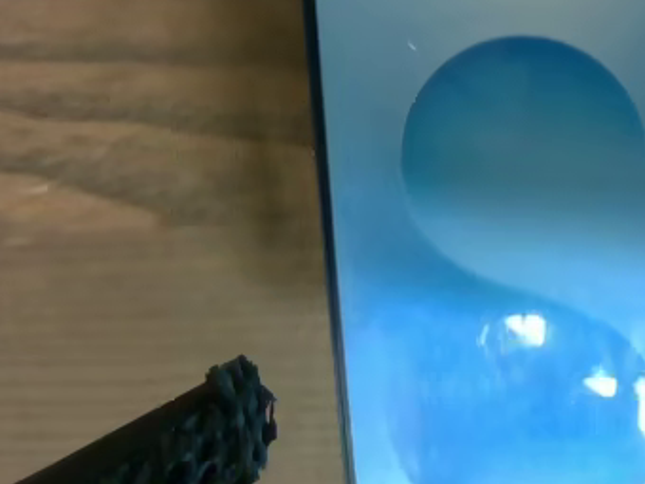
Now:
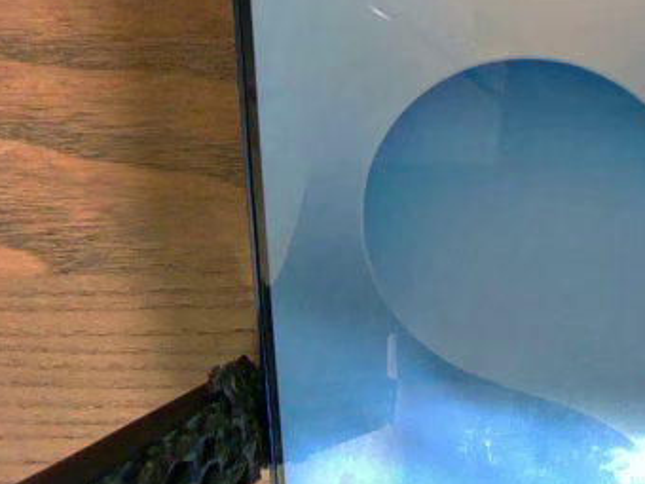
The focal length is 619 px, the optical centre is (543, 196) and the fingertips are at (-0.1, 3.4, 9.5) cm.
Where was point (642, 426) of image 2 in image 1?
[619, 313]
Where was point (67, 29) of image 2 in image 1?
[178, 39]
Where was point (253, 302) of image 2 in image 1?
[320, 238]
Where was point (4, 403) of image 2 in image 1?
[129, 334]
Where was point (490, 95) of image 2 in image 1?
[492, 67]
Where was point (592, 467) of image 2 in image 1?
[585, 345]
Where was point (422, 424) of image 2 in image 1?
[451, 323]
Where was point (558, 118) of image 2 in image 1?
[541, 80]
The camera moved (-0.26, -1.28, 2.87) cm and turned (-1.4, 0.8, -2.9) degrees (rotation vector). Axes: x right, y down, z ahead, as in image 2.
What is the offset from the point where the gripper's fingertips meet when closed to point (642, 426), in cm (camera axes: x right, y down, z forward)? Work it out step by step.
Match in image 1: (619, 313)
Lens distortion: small
With the camera's turn undone = (619, 313) rotated by (1.4, -0.8, 2.9) degrees = (604, 301)
Parallax in y = 301 − 426 = -125 px
Pixels from centre = 301 − 196 = 105 px
Depth = (focal length × move down − pixels from centre × move ahead) ÷ parallax = (619 × (-1.28) − 105 × 2.87) ÷ (-125) = (-792.32 − 301.35) ÷ (-125) = -1093.67 ÷ (-125) = 8.7 cm
Right of the camera = (x − centre x) × depth ÷ focal length = (642 − 543) × 8.7 ÷ 619 = 1.4 cm
Down from the camera = (y − centre y) × depth ÷ focal length = (426 − 196) × 8.7 ÷ 619 = 3.2 cm
Offset = (right, down, depth) − fingertips = (1.4, 3.2, 8.7) − (-0.1, 3.4, 9.5) = (1.5, -0.2, -0.8) cm
Is that point where the fingertips would close? yes
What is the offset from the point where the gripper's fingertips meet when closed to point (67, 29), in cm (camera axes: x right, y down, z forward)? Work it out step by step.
Match in image 1: (178, 39)
Lens distortion: small
With the camera's turn undone = (178, 39) rotated by (1.4, -0.8, 2.9) degrees = (173, 3)
Parallax in x = 173 − 67 = 106 px
Pixels from centre = 173 − 543 = -370 px
Depth = (focal length × move right − pixels from centre × move ahead) ÷ parallax = (619 × (-0.26) − (-370) × 2.87) ÷ 106 = (-160.94 − (-1061.9)) ÷ 106 = 900.96 ÷ 106 = 8.5 cm
Right of the camera = (x − centre x) × depth ÷ focal length = (67 − 543) × 8.5 ÷ 619 = -6.5 cm
Down from the camera = (y − centre y) × depth ÷ focal length = (29 − 196) × 8.5 ÷ 619 = -2.3 cm
Offset = (right, down, depth) − fingertips = (-6.5, -2.3, 8.5) − (-0.1, 3.4, 9.5) = (-6.4, -5.7, -1.0) cm
Is that point where the fingertips would close? no
